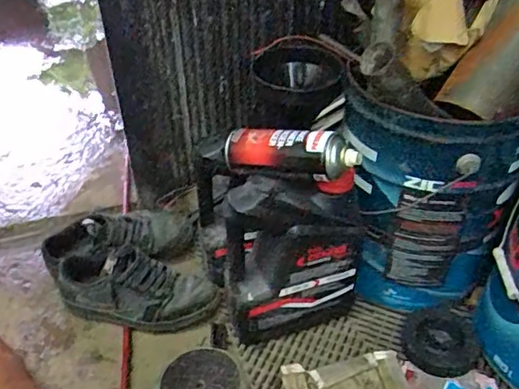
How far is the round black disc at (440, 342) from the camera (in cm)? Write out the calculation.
Opposite edges: (400, 344), (478, 345)
True span ≈ 12.5 cm
Span in pixels = √((478 - 400)² + (345 - 344)²) = 78 px
Focal length ≈ 550 px
Distance = focal length · true span / span in pixels = 550 · 12.5 / 78 = 88.1 cm
